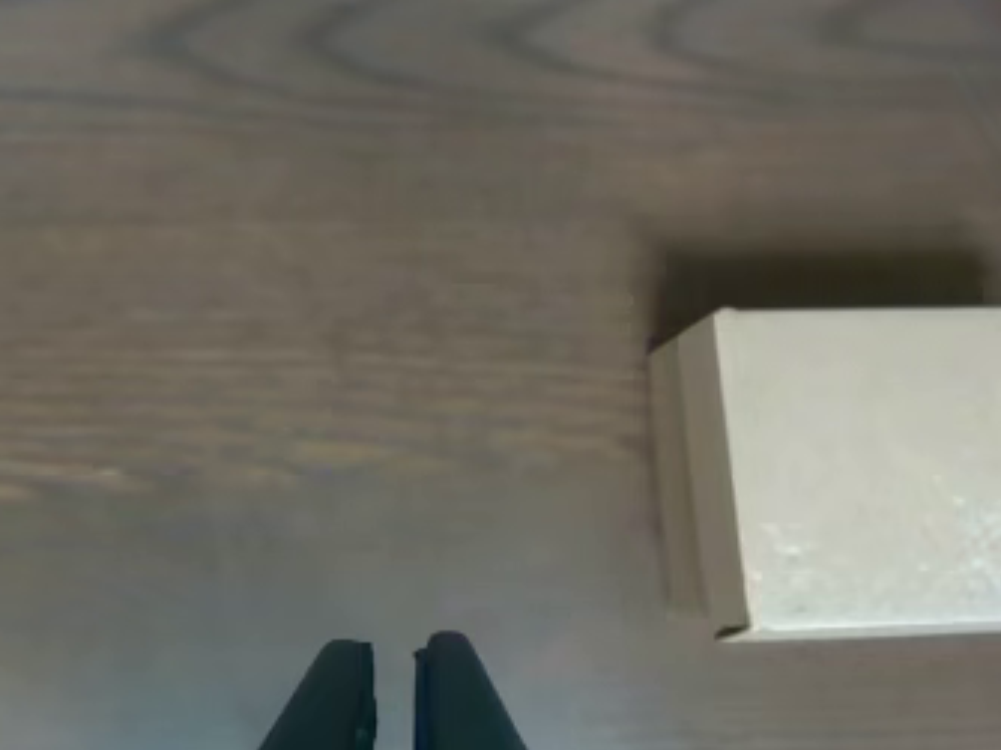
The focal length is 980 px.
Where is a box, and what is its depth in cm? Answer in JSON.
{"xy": [912, 491], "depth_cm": 41.0}
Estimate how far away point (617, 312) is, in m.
0.530
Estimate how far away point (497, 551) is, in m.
0.497
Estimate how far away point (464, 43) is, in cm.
56.2
